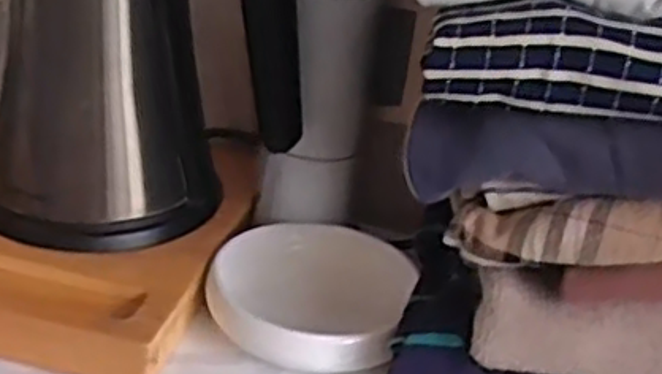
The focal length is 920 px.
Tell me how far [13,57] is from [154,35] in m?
0.082

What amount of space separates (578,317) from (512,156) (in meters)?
0.079

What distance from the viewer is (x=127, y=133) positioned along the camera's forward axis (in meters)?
0.529

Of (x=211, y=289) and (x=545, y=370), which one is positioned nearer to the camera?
(x=545, y=370)

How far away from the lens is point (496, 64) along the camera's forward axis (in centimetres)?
37.2

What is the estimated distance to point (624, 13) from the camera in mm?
385

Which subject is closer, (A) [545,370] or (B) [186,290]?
(A) [545,370]

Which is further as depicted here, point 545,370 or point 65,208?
point 65,208

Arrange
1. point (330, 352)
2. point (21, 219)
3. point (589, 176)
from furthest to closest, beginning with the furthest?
point (21, 219) > point (330, 352) > point (589, 176)

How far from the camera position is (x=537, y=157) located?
0.388 metres

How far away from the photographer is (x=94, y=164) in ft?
1.749

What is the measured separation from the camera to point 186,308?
0.488 meters

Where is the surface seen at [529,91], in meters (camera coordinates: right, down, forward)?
(0.081, -0.039, 0.376)

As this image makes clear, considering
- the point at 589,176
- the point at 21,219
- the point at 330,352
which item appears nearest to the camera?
the point at 589,176

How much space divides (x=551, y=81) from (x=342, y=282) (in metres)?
0.213

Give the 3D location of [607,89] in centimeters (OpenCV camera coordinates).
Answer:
(10.9, -3.9, 36.6)

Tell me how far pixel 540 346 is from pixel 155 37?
0.259m

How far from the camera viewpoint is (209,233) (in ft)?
1.779

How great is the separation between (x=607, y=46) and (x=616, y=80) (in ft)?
0.045

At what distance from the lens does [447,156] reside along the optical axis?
40.2cm

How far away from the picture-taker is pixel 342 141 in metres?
0.555

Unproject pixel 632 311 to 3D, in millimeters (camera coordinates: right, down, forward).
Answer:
(133, 55, 410)

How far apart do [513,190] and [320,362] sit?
133 millimetres
